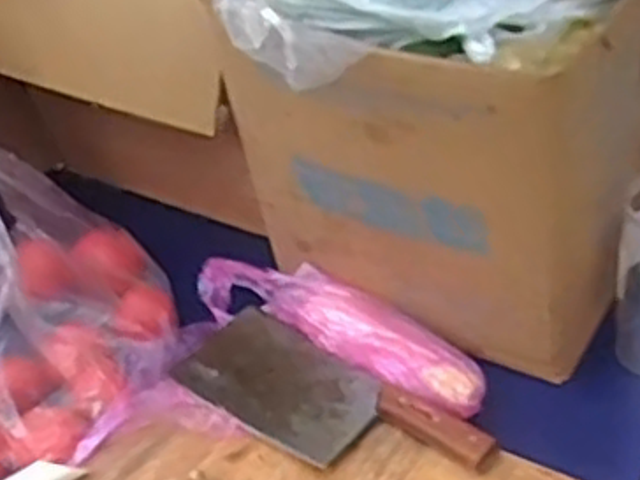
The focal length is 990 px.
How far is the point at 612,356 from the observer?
2.899 feet

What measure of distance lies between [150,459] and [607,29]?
514mm

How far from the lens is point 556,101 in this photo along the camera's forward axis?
0.684 meters

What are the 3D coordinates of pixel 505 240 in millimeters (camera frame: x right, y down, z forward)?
(147, -1, 776)

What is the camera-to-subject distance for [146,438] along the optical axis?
876mm

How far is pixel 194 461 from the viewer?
864 millimetres

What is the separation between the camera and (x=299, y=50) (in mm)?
693

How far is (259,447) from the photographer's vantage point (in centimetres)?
85.0

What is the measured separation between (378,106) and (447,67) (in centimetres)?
8.2

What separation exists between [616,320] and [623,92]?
0.227 meters

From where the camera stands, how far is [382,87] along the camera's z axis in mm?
734

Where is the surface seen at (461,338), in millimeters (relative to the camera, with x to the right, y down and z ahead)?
(129, 89, 890)

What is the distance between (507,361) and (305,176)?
0.242 meters

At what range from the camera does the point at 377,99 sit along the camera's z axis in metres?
0.748

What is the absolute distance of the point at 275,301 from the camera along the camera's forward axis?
3.074ft

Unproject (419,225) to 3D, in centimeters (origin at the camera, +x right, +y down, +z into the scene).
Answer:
(8.3, -1.1, 82.4)
